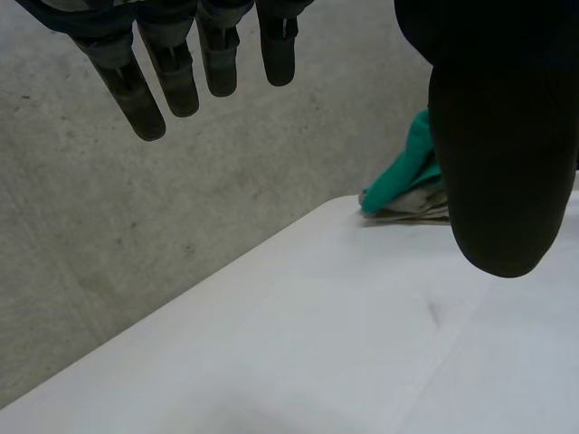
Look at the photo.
distance pixel 242,117 and the white table at 299,334 56.3 cm.
distance pixel 14,167 and pixel 334,96 78.2 cm.
distance pixel 84,351 and pixel 38,166 32.2 cm.
distance pixel 246,37 and pixel 349,250 57.5 cm.
